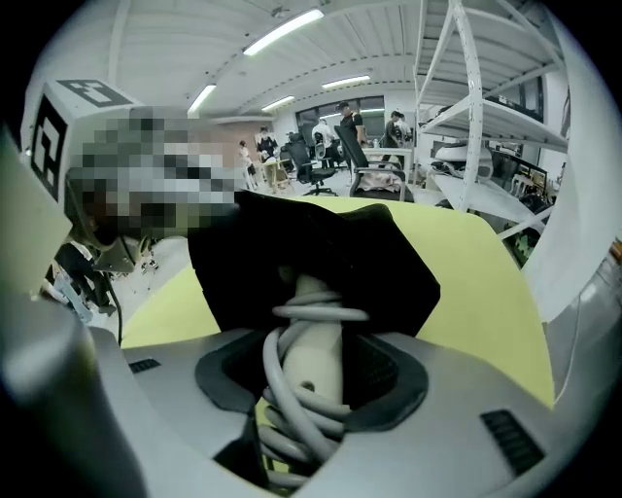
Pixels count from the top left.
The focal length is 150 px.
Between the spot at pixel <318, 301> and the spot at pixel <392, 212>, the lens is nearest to the spot at pixel <318, 301>.
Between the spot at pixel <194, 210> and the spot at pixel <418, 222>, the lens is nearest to the spot at pixel <194, 210>.
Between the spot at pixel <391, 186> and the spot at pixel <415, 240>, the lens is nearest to the spot at pixel <415, 240>.
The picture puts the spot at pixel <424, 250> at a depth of 209 millimeters.
